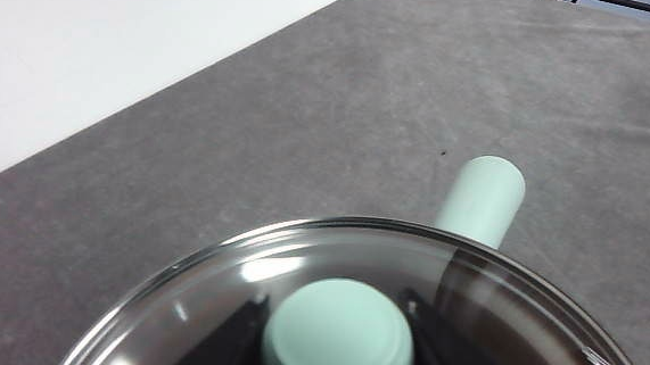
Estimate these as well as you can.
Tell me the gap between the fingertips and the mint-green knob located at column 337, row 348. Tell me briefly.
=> The gap is 1.1 inches.
